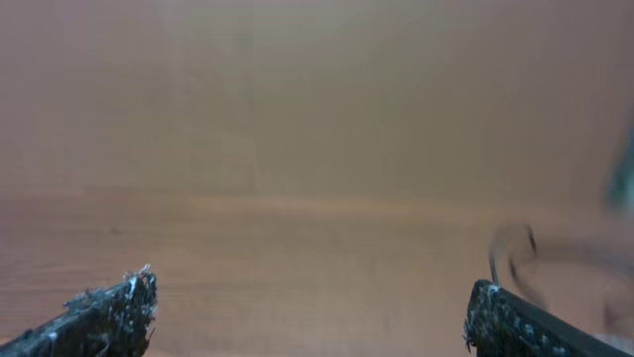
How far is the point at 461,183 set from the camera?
61.7cm

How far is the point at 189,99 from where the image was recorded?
611 mm

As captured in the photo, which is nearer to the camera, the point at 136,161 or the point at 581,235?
the point at 581,235

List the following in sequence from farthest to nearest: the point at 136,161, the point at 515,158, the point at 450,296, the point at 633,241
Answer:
1. the point at 136,161
2. the point at 515,158
3. the point at 633,241
4. the point at 450,296

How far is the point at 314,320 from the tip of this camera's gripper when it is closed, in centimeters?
27.4

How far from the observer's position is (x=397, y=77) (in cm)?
56.2

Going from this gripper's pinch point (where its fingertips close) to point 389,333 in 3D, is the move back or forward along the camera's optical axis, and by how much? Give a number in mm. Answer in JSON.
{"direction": "forward", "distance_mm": 228}

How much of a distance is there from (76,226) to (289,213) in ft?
1.185

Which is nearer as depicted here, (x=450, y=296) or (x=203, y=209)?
(x=450, y=296)

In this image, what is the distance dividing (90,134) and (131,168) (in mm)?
103

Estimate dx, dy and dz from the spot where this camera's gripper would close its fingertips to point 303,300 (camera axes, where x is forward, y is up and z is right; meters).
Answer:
(0.273, -0.108, -0.012)

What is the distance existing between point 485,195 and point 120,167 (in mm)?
742

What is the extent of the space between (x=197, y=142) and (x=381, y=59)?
0.384 metres

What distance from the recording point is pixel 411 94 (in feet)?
1.870

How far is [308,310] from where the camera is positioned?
0.355 metres

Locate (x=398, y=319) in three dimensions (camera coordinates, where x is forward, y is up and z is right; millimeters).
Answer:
(340, -152, 90)

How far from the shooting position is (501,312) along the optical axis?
8.0 centimetres

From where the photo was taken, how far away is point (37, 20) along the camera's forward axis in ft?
1.924

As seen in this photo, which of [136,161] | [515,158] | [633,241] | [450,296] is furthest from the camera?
[136,161]

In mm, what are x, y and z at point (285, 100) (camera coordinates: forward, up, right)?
(594, 140, -52)

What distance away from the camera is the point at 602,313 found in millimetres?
338

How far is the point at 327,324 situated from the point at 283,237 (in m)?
0.182

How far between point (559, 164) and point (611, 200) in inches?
4.43

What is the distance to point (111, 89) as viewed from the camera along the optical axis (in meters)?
0.618

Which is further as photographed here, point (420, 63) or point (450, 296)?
point (420, 63)

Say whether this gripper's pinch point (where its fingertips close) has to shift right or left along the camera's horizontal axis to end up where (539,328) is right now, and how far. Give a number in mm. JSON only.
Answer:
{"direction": "right", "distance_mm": 48}

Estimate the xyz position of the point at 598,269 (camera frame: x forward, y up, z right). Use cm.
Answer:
(40.5, -11.7, 36.2)
